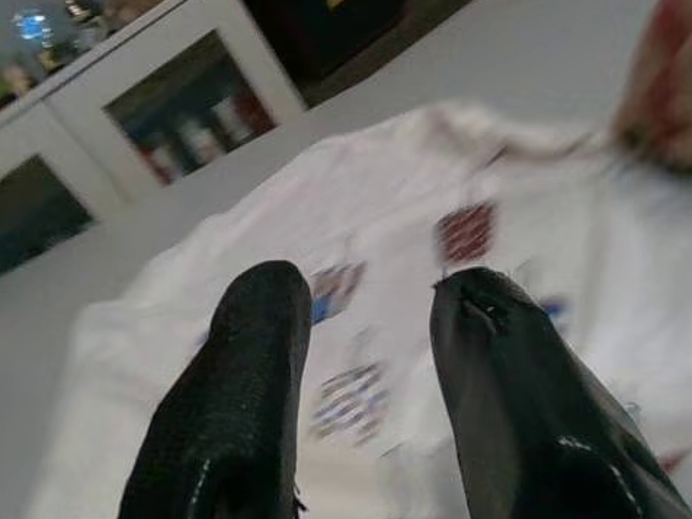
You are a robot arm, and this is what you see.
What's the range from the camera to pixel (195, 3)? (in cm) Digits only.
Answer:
102.0
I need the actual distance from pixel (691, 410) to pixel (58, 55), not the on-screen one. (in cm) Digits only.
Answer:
117.9
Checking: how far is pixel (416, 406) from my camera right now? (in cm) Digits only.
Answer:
25.2
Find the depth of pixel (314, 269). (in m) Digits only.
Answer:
0.395
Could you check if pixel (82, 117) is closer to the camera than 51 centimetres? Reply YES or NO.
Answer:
NO
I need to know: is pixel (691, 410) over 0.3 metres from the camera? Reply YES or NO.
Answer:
NO
